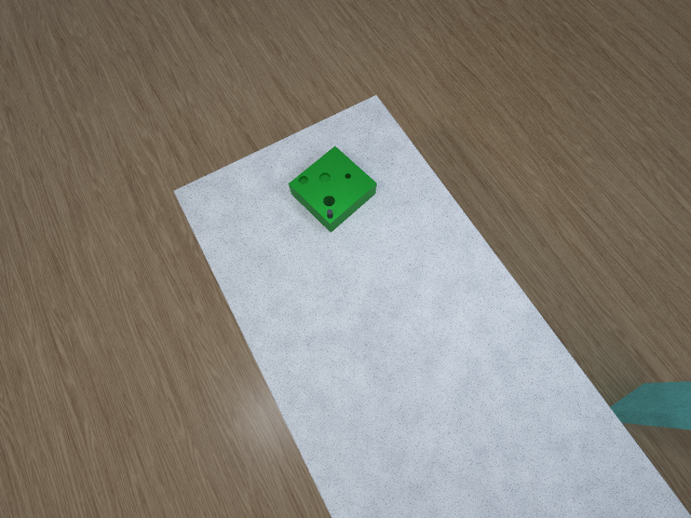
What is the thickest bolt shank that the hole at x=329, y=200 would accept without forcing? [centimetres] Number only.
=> 2.9
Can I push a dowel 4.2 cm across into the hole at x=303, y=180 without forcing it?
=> No.
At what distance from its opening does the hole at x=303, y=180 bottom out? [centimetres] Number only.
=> 1.3
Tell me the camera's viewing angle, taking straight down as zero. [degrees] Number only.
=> 19
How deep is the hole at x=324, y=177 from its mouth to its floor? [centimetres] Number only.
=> 1.1
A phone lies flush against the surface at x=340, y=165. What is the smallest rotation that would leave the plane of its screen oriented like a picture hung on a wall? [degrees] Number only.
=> 90
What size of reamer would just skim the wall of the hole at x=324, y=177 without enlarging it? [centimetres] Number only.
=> 2.9
